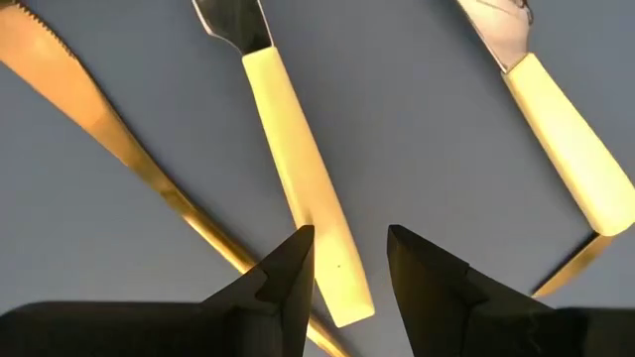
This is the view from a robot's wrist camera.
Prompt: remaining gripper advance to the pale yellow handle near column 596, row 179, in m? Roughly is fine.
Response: 0.03

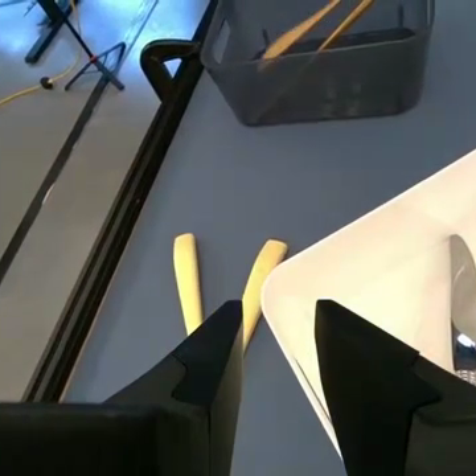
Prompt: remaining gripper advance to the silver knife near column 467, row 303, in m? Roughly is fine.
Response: 0.15

